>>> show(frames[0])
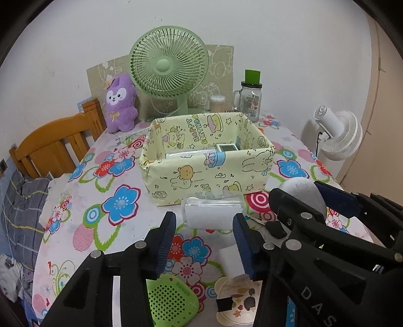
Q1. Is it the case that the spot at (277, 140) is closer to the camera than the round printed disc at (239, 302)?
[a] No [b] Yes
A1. a

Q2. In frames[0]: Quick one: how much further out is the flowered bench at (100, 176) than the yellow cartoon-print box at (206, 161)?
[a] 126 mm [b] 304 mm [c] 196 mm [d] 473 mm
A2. a

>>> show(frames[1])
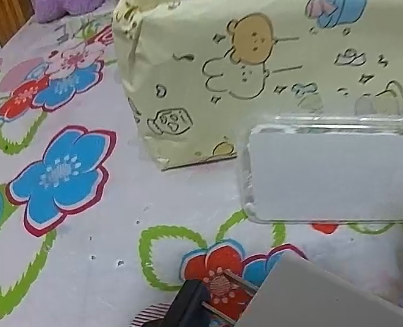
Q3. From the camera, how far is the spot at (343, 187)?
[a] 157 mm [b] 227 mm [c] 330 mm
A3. a

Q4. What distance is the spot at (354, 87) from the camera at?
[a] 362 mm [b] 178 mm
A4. b

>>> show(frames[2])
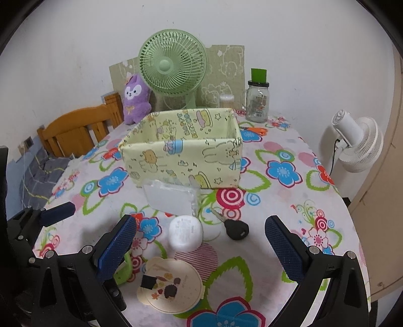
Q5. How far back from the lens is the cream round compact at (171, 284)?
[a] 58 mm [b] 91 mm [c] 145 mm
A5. c

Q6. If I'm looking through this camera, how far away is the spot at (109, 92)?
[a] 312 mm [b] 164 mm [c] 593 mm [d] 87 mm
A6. c

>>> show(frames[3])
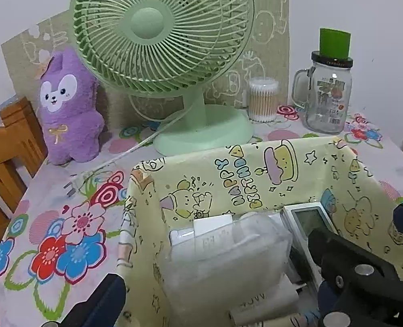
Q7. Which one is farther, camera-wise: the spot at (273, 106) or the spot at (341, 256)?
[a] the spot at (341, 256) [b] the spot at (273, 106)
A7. b

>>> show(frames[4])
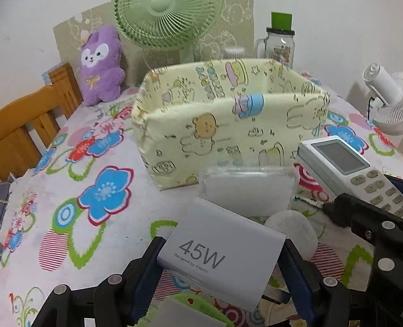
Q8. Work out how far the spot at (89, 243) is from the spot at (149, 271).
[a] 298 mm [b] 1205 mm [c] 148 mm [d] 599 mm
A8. c

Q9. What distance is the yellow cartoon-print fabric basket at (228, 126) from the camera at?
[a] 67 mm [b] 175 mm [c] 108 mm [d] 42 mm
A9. b

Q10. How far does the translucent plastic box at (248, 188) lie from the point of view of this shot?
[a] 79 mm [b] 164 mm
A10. b

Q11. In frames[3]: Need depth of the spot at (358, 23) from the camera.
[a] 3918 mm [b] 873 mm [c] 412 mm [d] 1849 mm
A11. c

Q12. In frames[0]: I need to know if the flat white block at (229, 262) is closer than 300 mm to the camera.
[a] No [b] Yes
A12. b

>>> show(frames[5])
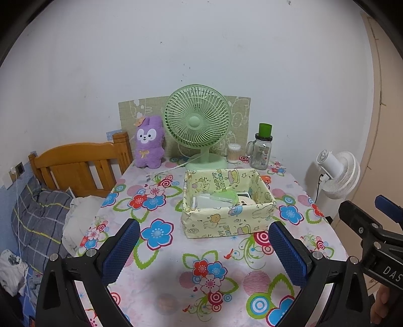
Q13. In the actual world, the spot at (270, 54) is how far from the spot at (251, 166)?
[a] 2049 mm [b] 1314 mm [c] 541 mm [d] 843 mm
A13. c

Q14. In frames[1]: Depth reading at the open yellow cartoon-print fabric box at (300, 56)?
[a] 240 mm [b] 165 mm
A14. b

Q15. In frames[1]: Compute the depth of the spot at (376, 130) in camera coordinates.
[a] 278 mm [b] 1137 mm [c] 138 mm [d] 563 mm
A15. c

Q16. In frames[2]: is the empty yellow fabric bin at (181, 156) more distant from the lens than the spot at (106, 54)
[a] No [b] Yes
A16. a

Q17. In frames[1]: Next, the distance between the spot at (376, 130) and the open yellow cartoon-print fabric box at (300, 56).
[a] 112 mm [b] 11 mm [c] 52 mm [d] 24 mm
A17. c

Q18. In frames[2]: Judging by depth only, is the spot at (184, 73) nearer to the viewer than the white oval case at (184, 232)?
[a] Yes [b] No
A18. b

